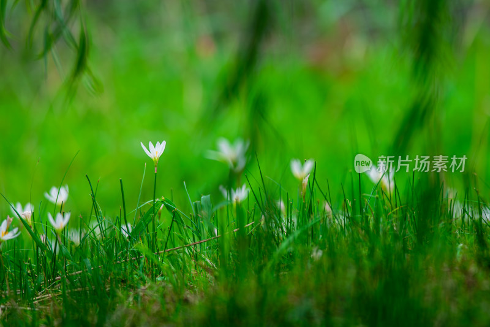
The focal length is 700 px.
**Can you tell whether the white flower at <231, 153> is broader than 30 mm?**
Yes

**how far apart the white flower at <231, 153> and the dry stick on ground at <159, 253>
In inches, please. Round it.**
10 in

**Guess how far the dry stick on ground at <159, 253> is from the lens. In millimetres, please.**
1043 mm

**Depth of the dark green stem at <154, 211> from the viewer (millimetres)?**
1058 mm

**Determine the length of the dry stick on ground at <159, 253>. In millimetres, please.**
303 mm

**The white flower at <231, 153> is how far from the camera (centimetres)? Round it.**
122 cm

